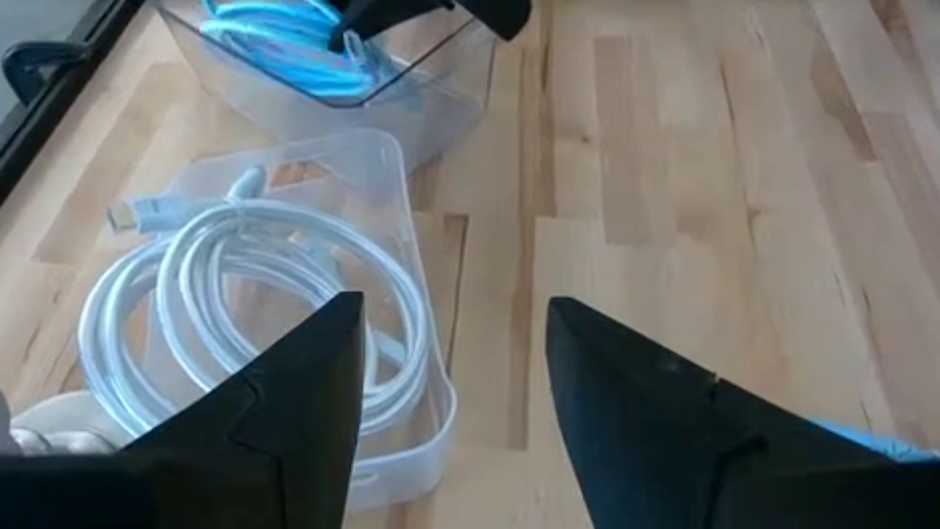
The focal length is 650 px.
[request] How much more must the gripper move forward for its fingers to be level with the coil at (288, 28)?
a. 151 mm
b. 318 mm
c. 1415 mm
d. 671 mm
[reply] b
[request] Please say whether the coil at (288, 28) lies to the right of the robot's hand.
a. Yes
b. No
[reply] b
